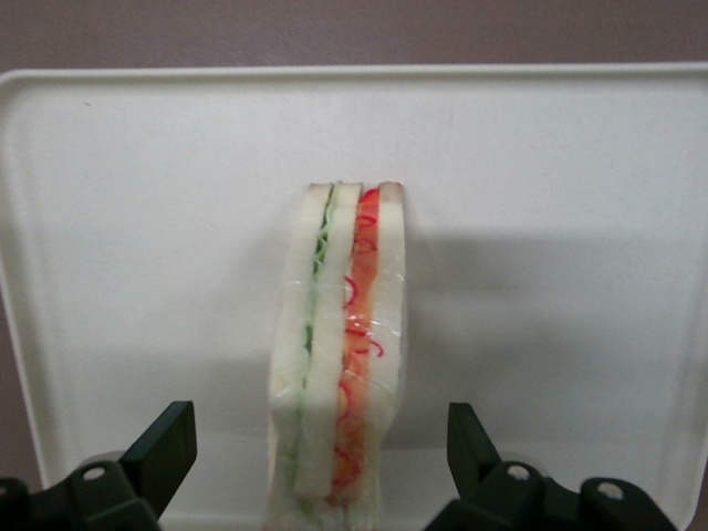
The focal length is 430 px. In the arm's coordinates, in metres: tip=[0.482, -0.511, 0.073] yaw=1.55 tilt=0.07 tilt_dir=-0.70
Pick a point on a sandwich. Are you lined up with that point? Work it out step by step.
Sandwich: at (341, 353)
Spot straight below the gripper: (325, 408)
Gap right in the picture ≈ 0.008 m
Gap up in the picture ≈ 0.023 m
Picture right, in the arm's axes = (cos(yaw), sin(yaw)) = (cos(1.55), sin(1.55)) = (0.021, 1.000)
Picture up, in the arm's axes = (-sin(yaw), cos(yaw)) = (-1.000, 0.021)
Move = gap right × picture right + gap up × picture up = 0.008 × (0.021, 1.000) + 0.023 × (-1.000, 0.021) = (-0.023, 0.008) m
Goal = tip + move = (0.482, -0.511) + (-0.023, 0.008) = (0.459, -0.503) m
Length of the move = √((-0.023)² + 0.008²) = 0.024 m
Lined up (within 0.02 m)? 0.024 ≥ 0.02, so no
